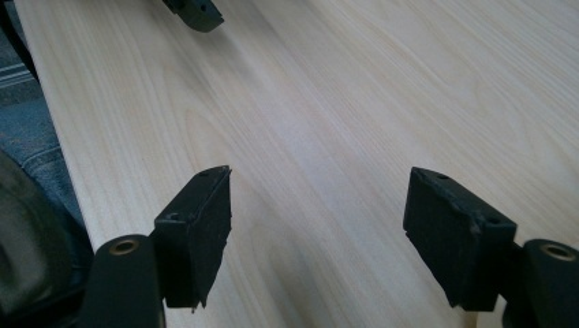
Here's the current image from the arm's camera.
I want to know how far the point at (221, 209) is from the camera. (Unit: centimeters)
~9 cm
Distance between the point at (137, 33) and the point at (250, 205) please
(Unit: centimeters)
~15 cm
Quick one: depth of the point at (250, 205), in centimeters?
~15 cm
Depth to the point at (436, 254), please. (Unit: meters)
~0.08 m
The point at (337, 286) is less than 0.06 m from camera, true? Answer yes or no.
no
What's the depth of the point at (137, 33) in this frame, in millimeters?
~205 mm
